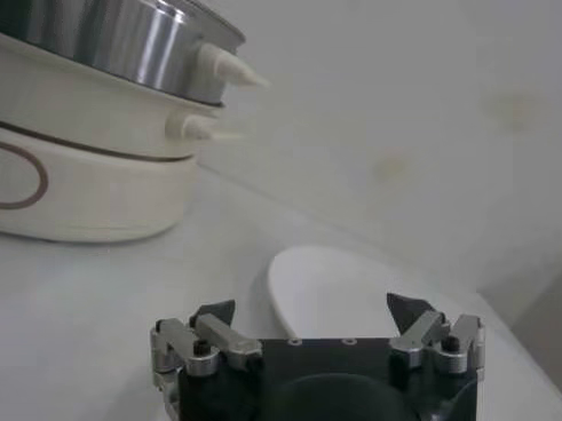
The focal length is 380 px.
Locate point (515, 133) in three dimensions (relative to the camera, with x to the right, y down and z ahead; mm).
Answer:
(412, -135, 643)

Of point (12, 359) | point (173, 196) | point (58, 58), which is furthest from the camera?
point (173, 196)

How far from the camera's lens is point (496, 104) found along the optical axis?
0.637m

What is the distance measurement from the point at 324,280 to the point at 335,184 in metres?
0.296

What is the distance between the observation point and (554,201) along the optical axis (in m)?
0.661

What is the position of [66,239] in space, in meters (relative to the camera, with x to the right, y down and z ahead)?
(-0.177, 0.024, 0.318)

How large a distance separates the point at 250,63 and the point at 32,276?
52.9 cm

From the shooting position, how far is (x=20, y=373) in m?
0.207

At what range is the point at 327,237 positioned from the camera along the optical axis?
25.23 inches

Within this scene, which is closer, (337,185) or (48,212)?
(48,212)

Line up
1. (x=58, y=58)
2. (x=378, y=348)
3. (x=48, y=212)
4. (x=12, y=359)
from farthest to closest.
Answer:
1. (x=48, y=212)
2. (x=58, y=58)
3. (x=12, y=359)
4. (x=378, y=348)

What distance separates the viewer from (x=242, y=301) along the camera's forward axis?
35.3 centimetres

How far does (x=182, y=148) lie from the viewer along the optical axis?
0.363 m

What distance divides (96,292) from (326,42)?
0.552 meters

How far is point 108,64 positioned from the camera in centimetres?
27.6

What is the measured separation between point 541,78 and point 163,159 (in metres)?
0.637

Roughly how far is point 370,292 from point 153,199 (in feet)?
0.926

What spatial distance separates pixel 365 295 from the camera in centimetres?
46.1

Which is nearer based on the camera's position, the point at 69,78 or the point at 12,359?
the point at 12,359

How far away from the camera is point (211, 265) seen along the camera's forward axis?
395 mm

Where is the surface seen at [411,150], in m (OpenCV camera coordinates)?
(0.235, -0.108, 0.671)

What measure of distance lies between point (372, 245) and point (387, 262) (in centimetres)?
6.3

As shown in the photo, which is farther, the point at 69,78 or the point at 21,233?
the point at 21,233
